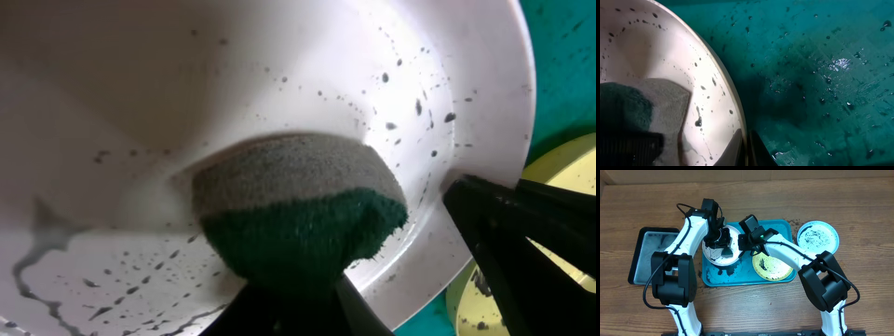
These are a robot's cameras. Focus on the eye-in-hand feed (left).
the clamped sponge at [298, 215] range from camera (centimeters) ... 7.1
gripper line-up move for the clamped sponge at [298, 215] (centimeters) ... right by 0.1, then up by 3.1
